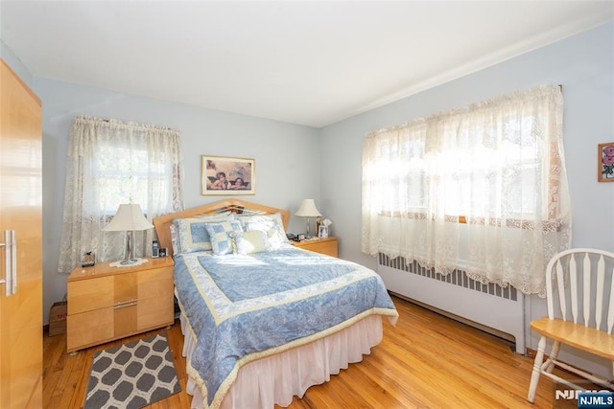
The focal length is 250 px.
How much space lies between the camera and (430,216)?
2.80 metres

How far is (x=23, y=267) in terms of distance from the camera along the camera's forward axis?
4.13ft

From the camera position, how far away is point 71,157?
2646 millimetres

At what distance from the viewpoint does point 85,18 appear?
173 centimetres

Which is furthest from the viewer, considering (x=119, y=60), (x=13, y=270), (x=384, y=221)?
(x=384, y=221)

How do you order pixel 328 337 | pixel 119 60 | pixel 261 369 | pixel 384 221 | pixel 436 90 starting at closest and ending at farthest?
pixel 261 369, pixel 328 337, pixel 119 60, pixel 436 90, pixel 384 221

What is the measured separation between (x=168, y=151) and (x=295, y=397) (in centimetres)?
300

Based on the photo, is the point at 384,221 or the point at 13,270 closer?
the point at 13,270

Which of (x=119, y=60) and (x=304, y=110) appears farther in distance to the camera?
(x=304, y=110)

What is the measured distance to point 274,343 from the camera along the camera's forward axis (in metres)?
1.58

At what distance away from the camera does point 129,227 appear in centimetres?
250

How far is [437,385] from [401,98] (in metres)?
3.02

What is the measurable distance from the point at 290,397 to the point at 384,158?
2807 mm

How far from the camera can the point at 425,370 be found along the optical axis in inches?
78.7

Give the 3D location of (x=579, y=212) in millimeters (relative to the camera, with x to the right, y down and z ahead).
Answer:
(2105, 59, 1906)

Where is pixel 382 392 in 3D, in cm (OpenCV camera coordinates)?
(54, 134, 177)

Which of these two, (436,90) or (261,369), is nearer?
(261,369)

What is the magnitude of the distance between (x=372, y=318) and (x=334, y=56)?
2.37m

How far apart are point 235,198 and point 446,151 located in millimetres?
2842

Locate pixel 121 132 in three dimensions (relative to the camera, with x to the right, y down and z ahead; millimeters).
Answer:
(-2170, -841, 2889)

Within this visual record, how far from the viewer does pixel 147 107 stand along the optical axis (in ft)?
10.1

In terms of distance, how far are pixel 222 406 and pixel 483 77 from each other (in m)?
3.43

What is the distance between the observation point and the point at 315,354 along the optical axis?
182 cm
